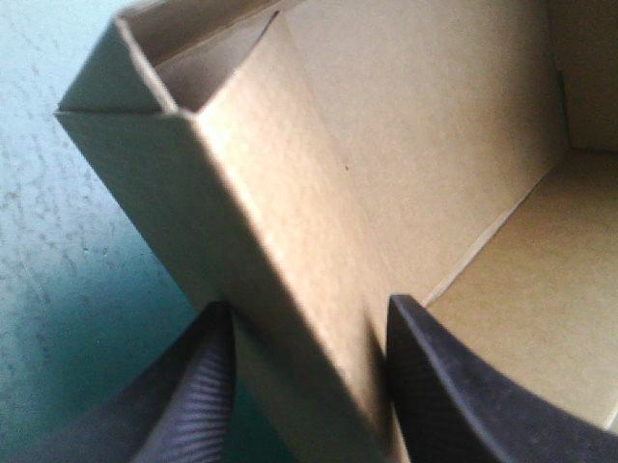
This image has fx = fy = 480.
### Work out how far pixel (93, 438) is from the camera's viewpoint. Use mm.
Approximately 65 mm

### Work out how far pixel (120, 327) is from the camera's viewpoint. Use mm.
Approximately 267 mm

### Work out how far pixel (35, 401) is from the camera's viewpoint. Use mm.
Approximately 234 mm

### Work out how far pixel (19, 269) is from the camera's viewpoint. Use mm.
Approximately 252 mm

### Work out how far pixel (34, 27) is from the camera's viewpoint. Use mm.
Approximately 307 mm

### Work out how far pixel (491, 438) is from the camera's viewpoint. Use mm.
Approximately 62 mm

